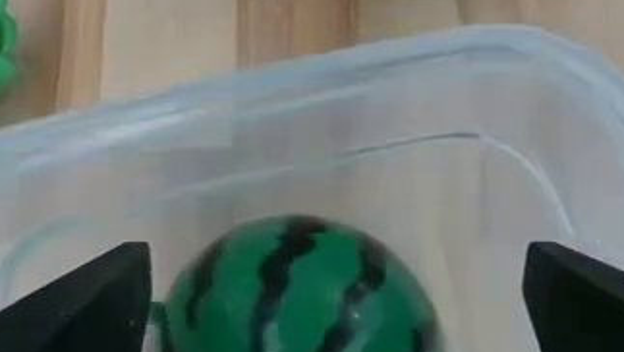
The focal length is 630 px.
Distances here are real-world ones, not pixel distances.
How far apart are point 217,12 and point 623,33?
0.128 m

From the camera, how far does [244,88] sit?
102mm

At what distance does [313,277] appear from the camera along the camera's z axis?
0.109 meters

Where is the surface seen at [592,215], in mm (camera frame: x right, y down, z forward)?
(79, 11, 180)

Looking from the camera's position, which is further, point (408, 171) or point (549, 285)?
point (408, 171)

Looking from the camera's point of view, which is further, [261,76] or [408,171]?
[408,171]

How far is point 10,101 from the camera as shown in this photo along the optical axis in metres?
0.191

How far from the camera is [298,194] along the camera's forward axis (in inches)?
7.12

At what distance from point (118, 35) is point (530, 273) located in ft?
0.484

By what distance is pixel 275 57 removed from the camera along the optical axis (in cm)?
19.6

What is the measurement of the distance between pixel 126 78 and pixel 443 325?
11.9 cm

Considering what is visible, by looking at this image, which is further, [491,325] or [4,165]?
[491,325]

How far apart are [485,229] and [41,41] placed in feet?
0.489

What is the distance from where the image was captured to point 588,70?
10.0 centimetres

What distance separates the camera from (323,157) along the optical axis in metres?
0.183

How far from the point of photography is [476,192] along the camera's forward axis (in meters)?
0.182

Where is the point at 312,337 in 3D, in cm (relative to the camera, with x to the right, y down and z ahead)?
(0.0, 2.7, 10.5)
